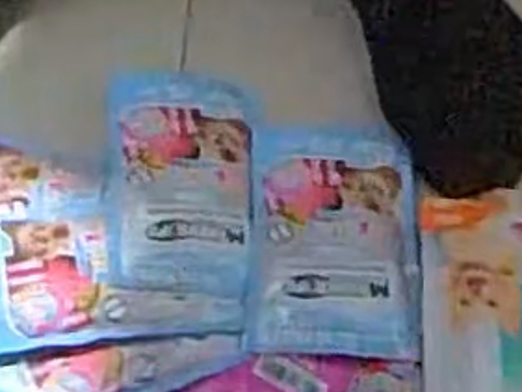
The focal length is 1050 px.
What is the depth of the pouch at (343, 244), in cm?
54.9
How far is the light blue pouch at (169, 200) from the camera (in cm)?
56.0
